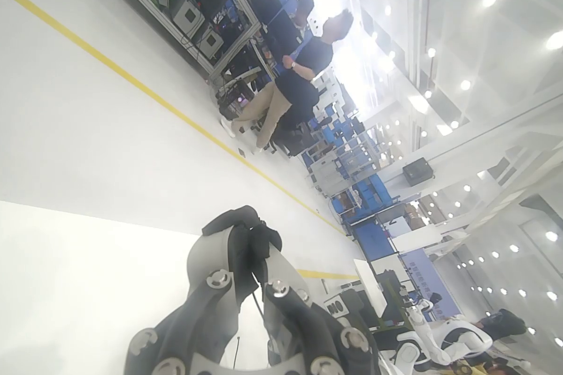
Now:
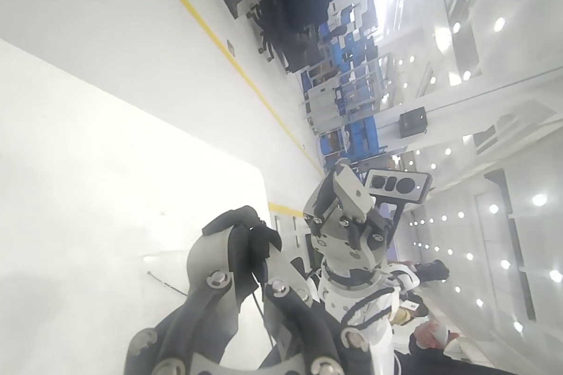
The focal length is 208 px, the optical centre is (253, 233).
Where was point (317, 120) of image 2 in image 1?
[324, 186]
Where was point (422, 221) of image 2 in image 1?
[470, 262]
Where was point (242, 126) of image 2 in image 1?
[258, 206]
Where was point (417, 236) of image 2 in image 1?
[472, 279]
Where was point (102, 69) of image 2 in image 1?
[149, 193]
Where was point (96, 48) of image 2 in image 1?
[146, 180]
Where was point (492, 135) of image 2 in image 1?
[508, 166]
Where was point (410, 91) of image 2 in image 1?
[405, 146]
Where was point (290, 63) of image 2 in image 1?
[290, 150]
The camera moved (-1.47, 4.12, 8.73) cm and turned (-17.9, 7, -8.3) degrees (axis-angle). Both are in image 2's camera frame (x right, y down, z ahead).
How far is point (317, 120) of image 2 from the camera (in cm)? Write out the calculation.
Match in image 1: (324, 186)
Lens distortion: small
With the camera's turn undone = (324, 186) rotated by (17.9, -7, 8.3) degrees = (315, 124)
Disparity in y = 124 - 120 = 4 px, too small to triangulate
Depth by eye ≈ 516.6 cm
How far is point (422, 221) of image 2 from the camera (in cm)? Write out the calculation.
Match in image 1: (470, 262)
Lens distortion: small
With the camera's turn undone = (470, 262) rotated by (17.9, -7, 8.3) degrees = (419, 223)
Disparity in x = 419 - 422 = -3 px, too small to triangulate
Depth by eye ≈ 734.8 cm
